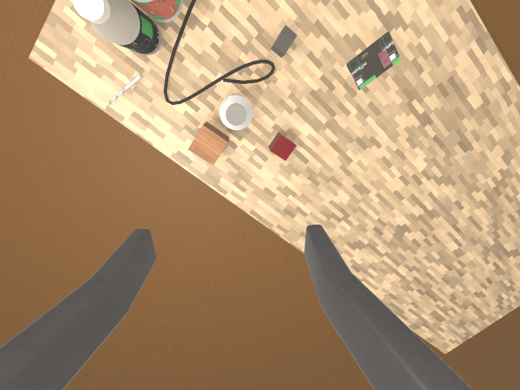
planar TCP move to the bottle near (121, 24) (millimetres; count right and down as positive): [-138, -126]
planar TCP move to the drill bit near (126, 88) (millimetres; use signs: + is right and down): [-203, -57]
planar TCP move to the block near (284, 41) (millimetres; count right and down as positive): [64, -125]
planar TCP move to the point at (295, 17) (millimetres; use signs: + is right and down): [86, -164]
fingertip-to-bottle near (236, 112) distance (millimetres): 277
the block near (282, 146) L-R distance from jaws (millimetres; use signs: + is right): 66
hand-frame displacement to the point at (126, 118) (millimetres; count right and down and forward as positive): [-217, -8, 376]
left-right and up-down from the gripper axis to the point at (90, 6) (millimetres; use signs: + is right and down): [-152, -135]
